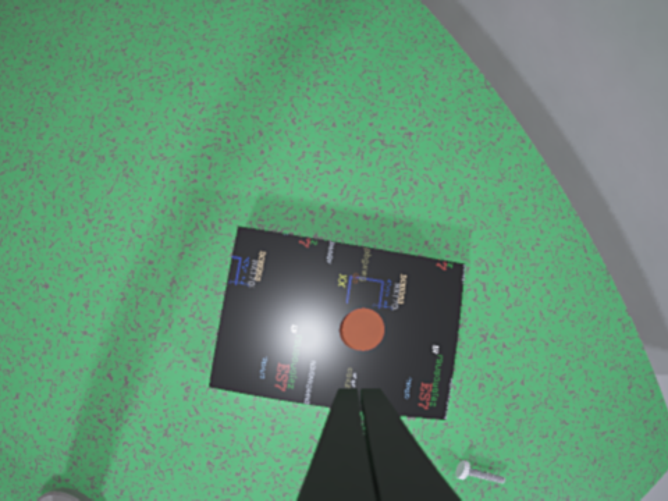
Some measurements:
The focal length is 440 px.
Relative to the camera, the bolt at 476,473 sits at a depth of 39.6 centimeters.
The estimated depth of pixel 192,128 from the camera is 45.6 centimeters.
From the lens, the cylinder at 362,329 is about 36.7 centimeters away.
